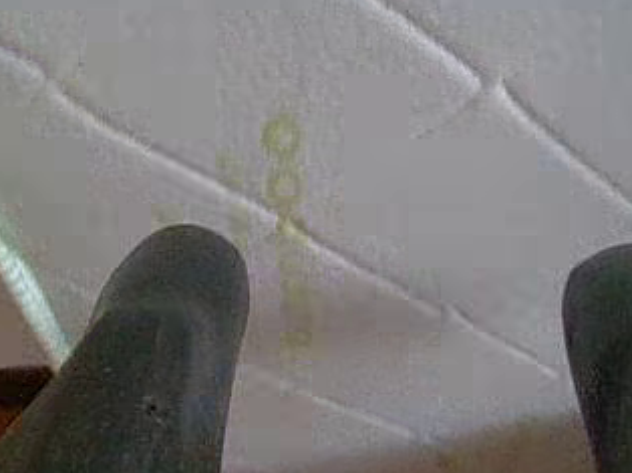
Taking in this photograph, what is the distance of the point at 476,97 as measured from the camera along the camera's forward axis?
27.0 cm

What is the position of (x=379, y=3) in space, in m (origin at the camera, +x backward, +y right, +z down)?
(-0.240, 0.020, -0.070)

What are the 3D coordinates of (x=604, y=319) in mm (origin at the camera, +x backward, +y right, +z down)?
(-88, 32, 9)

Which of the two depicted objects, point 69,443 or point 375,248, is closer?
point 69,443

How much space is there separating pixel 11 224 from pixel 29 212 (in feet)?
0.042

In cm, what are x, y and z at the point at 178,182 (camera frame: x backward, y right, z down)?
(-30.4, -5.1, -2.0)

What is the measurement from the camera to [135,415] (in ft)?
0.216

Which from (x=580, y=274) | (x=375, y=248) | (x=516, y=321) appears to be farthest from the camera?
(x=516, y=321)

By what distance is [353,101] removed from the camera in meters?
0.272

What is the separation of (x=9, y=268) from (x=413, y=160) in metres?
0.178

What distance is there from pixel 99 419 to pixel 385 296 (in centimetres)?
31.0

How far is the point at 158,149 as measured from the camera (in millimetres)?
290

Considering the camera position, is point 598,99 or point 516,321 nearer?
point 598,99

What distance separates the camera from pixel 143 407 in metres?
0.067

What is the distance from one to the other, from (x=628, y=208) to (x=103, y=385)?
0.957 ft

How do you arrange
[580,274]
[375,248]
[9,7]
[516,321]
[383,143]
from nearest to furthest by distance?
1. [580,274]
2. [9,7]
3. [383,143]
4. [375,248]
5. [516,321]

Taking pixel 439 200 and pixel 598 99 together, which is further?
pixel 439 200

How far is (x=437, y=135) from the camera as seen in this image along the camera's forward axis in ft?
0.936

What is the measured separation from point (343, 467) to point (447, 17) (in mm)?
381

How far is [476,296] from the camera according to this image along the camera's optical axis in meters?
0.372

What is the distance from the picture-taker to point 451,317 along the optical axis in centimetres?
38.7

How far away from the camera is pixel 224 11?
0.242m

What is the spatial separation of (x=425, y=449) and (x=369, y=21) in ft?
1.151
